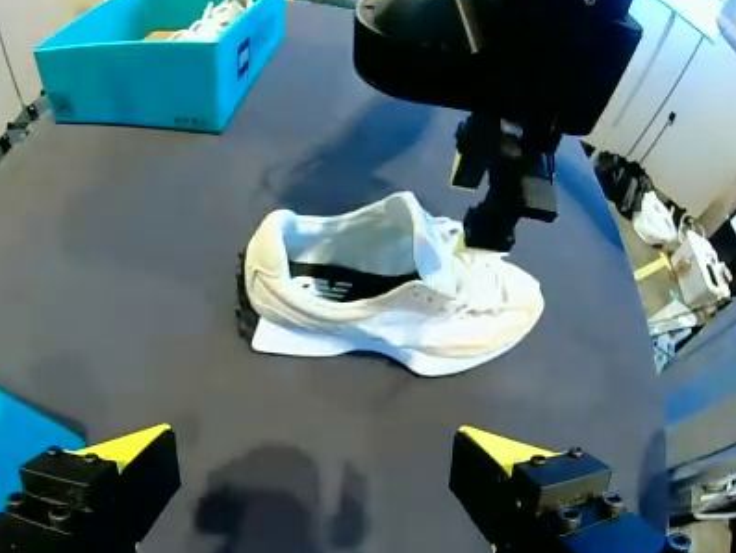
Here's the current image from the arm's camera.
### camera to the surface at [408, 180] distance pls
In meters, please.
0.498

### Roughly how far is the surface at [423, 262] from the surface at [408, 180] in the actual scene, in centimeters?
24.9

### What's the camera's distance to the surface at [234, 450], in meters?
0.278

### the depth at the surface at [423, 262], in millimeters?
276

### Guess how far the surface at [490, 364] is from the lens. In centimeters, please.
37.4

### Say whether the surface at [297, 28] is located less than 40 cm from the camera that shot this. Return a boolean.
false

